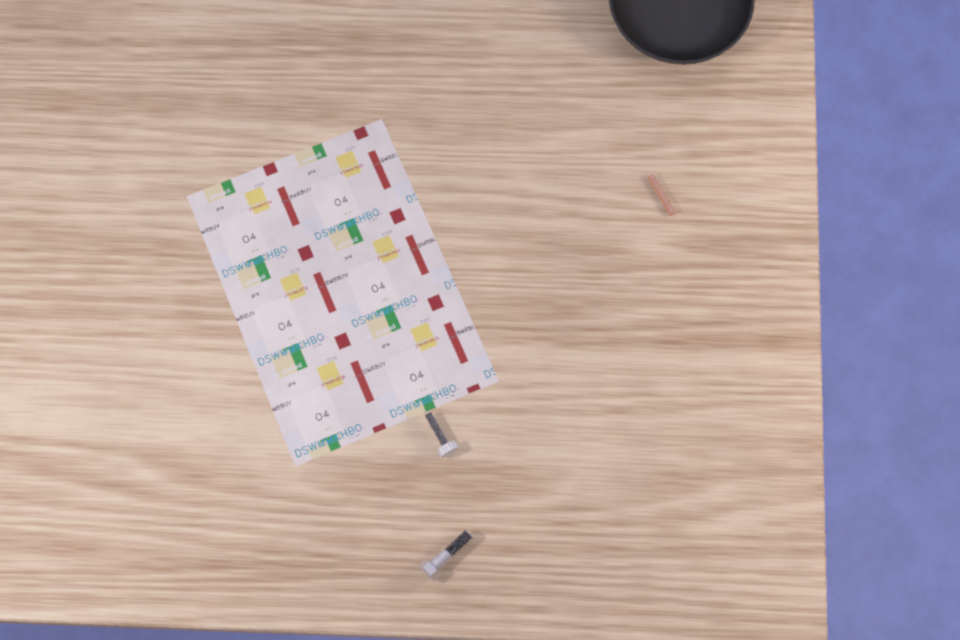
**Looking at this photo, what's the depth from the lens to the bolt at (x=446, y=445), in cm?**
roughly 148 cm

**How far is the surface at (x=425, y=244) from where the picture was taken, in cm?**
roughly 156 cm

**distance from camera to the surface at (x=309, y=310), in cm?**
roughly 154 cm

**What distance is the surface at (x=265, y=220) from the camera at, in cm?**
roughly 157 cm

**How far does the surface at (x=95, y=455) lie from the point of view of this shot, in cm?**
roughly 150 cm

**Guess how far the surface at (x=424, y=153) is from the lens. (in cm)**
roughly 159 cm

